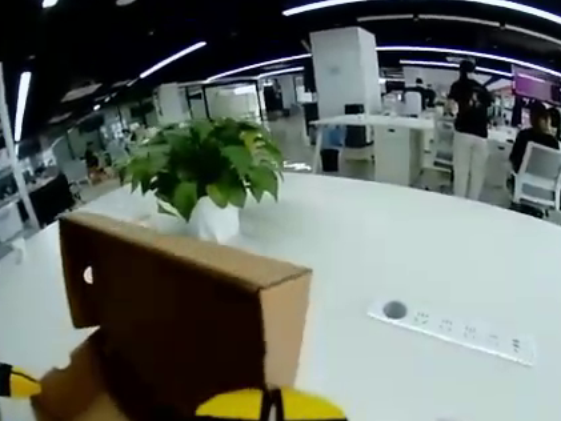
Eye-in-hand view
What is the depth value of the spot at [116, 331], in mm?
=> 252 millimetres
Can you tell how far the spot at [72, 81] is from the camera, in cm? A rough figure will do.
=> 410 centimetres
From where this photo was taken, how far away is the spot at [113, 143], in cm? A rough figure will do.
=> 561 centimetres
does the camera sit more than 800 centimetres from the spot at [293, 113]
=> no
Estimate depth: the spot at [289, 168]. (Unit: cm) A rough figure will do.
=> 473 centimetres
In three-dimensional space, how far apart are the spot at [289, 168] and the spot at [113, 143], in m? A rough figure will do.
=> 4.20 metres
